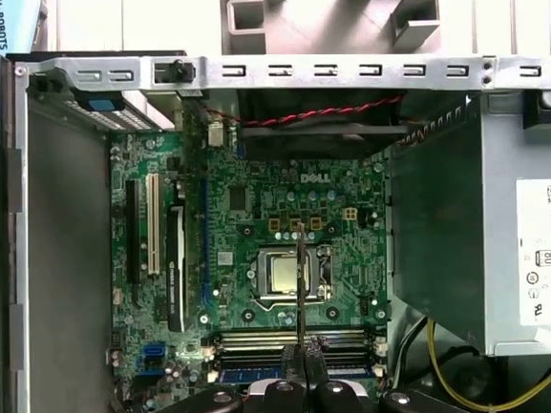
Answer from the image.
Guess how far the spot at pixel (95, 131) is from the lens.
12.4 in
Taking the spot at pixel (515, 121) as the closer one, how much farther is the spot at pixel (172, 30)?
6.0 in
Which one is less deep in the scene, the spot at pixel (158, 53) or the spot at pixel (349, 323)?
The spot at pixel (158, 53)
